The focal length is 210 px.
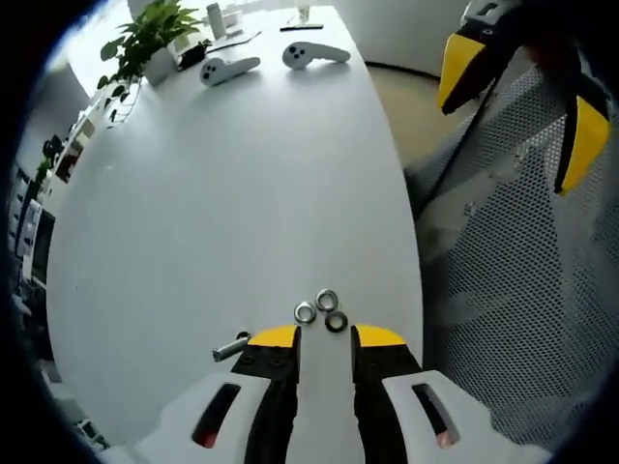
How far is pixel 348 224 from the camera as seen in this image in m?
0.188

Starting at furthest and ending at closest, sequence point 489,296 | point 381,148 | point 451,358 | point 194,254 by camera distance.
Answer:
point 381,148 → point 194,254 → point 451,358 → point 489,296

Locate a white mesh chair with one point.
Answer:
(522, 320)

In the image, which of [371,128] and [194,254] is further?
[371,128]

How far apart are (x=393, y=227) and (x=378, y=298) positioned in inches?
2.65

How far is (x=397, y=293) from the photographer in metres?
0.167

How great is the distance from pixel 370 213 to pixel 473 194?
0.101 metres

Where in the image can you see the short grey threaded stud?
(230, 349)

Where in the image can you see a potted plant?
(149, 33)

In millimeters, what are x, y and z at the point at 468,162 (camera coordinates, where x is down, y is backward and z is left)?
(-65, -140, -131)

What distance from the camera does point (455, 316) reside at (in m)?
0.152

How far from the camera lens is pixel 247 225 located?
19.1 centimetres

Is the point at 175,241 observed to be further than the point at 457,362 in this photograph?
Yes

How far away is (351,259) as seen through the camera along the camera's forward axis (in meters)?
0.178

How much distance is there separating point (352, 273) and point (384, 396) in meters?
0.127

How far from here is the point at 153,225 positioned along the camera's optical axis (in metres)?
0.195

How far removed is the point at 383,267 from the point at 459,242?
0.078m

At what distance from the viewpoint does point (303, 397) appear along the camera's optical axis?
0.138 metres

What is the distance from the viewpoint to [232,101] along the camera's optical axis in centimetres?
26.6

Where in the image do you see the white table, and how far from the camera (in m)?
(221,193), 0.204 m

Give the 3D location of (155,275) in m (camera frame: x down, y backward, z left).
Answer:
(0.045, -0.175, 0.192)
